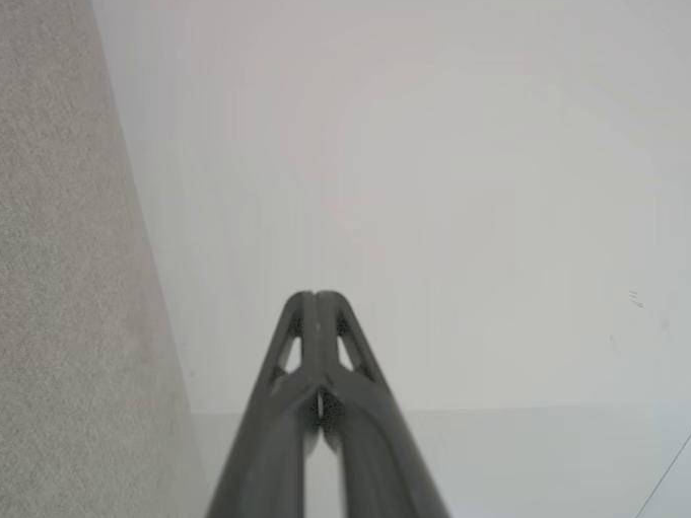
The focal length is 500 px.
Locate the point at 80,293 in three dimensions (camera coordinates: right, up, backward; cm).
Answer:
(-14.6, -1.9, -26.9)

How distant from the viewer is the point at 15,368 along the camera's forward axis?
214 millimetres

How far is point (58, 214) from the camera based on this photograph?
0.815 ft

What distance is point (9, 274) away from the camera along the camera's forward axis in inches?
8.25

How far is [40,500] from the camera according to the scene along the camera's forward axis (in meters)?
0.231

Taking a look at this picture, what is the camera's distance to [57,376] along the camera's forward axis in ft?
0.801

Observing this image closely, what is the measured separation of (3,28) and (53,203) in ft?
0.275

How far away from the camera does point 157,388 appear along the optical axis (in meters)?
0.382

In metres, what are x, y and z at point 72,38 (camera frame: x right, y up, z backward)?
(-0.155, 0.127, -0.267)

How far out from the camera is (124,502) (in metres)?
0.318

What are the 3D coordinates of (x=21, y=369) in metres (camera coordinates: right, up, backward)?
(-0.145, -0.050, -0.218)

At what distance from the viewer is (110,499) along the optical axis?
298mm

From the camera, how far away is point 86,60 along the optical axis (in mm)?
284
